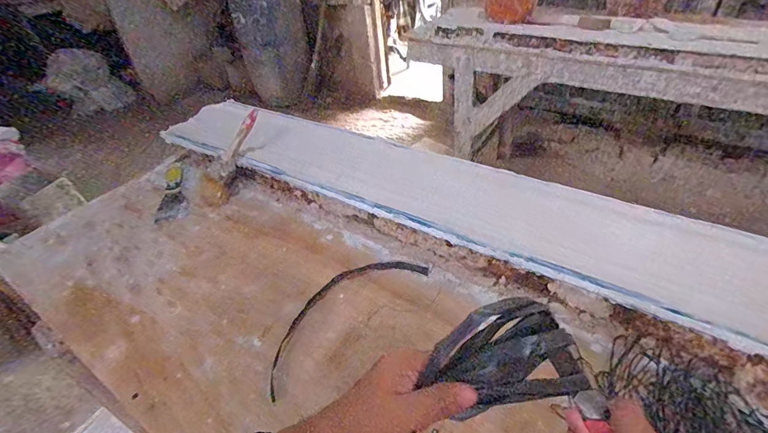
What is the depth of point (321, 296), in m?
0.534
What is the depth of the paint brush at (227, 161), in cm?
76.1
